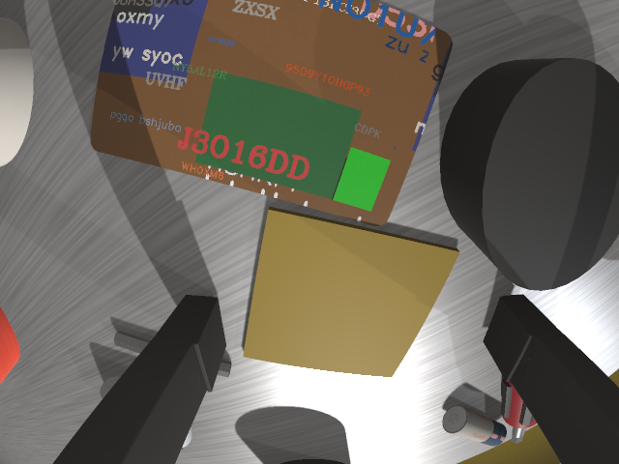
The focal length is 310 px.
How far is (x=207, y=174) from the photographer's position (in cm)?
7.6

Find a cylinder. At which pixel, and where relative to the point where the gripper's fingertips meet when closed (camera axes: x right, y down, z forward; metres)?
[536,167], offset (0.029, -0.043, -0.044)

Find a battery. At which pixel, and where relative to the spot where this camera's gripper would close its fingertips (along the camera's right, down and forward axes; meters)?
(473,425), offset (0.058, 0.059, 0.016)

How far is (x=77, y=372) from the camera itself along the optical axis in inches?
4.58

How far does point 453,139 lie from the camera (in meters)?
0.067

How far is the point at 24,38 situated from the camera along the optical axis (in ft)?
0.178

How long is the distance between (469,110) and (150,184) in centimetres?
8.2

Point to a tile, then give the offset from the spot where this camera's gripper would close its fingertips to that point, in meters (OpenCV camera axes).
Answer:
(340, 294), offset (-0.009, -0.012, -0.006)

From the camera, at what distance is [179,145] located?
72 millimetres

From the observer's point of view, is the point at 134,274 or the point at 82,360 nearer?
the point at 134,274

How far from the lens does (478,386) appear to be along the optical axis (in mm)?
116

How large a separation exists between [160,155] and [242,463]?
17.4 cm

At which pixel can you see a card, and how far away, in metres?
(273, 96), 0.068 metres

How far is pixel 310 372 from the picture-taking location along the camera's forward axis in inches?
4.24

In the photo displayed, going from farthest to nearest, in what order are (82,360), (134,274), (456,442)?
(456,442), (82,360), (134,274)

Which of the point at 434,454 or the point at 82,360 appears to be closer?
the point at 82,360

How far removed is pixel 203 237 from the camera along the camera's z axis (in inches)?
3.31

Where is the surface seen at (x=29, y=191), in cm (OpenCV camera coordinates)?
(-9.6, -1.4, 7.7)

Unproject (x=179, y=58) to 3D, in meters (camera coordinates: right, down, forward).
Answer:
(-0.031, -0.042, 0.063)

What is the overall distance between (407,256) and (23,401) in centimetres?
28.6

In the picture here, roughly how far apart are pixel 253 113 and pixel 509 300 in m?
0.096
